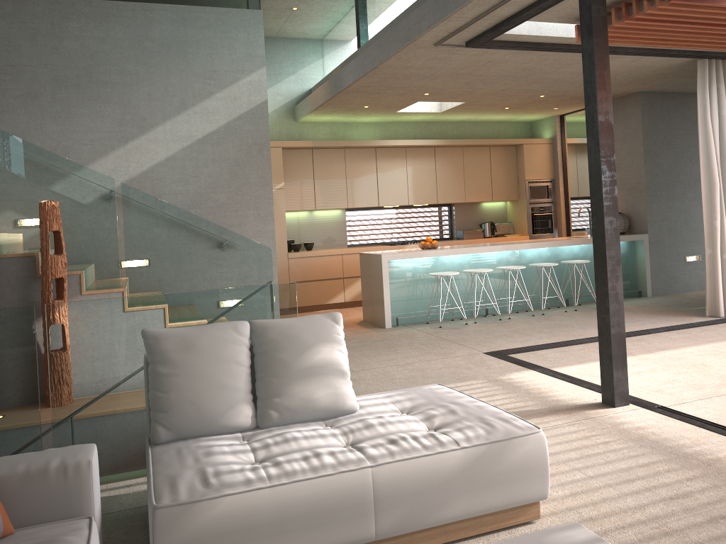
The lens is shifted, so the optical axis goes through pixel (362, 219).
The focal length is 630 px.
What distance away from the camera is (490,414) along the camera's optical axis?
9.31ft

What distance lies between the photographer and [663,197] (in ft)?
29.9

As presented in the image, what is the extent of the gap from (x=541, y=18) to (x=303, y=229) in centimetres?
560

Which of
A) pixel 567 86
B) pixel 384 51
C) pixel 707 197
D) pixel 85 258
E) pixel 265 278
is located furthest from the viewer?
pixel 567 86

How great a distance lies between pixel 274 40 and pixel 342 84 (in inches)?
108

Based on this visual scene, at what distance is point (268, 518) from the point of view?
7.25 feet

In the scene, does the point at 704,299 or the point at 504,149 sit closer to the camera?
the point at 704,299

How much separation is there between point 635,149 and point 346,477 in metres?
8.15

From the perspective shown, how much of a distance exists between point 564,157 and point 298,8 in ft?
17.1

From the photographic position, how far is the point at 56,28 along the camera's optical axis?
21.0 ft

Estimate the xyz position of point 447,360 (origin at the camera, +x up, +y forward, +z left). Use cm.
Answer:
(-129, 570, -77)

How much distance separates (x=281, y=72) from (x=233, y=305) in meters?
6.99

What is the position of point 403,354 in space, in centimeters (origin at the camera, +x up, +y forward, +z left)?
(-131, 607, -40)

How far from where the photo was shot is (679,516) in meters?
2.62

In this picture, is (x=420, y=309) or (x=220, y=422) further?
(x=420, y=309)

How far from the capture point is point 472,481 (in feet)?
8.16

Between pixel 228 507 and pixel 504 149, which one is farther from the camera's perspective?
pixel 504 149

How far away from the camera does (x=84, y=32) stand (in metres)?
6.51

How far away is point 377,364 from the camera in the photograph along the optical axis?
5714mm

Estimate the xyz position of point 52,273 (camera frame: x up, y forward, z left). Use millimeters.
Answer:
(-425, 4894, 2429)

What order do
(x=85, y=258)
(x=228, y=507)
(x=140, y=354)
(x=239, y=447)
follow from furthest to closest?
(x=85, y=258) > (x=140, y=354) > (x=239, y=447) > (x=228, y=507)

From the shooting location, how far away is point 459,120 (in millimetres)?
10795

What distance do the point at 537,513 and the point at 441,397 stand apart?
724 millimetres
